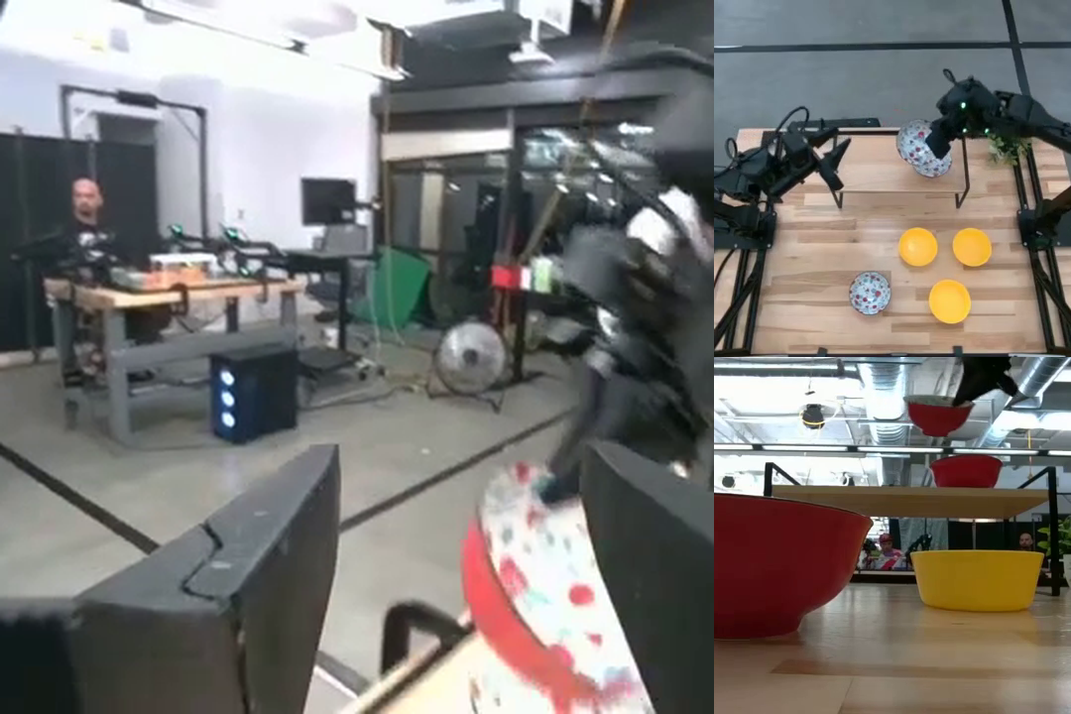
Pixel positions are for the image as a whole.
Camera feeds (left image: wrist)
> lateral delta fingertips to the floral bowl at 552,594
Answer in cm.
5.8 to the right
> Teleop check: in the wrist view, should I jog up or down to line up with the floral bowl at 552,594, and how far? Answer in cm.
15.5 down
> Distance the end effector must still advance to come level with the floral bowl at 552,594? Answer in cm. Leave out the unit.
15.6
